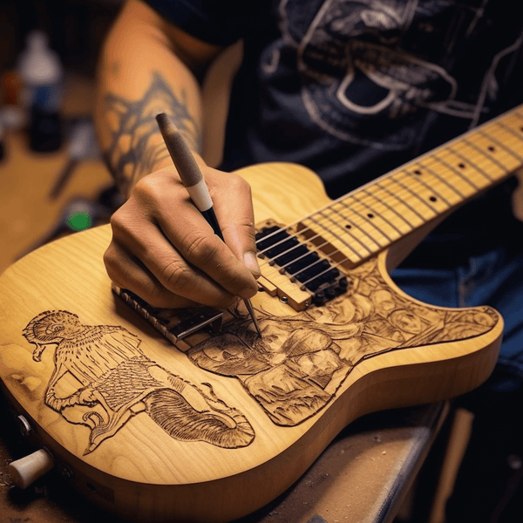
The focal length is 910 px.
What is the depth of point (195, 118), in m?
0.833
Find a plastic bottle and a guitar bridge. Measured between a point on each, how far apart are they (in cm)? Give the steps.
Plastic bottle: at (42, 91), depth ≈ 131.5 cm
Guitar bridge: at (173, 316), depth ≈ 61.1 cm
Difference across the image ≈ 38.1 cm
Depth difference = 131.5 − 61.1 = 70.4 cm
Distance = √(difference across the image² + depth difference²) = √(38.1² + 70.4²) = 80.0 cm
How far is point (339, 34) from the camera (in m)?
0.808
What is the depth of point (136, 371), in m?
0.577
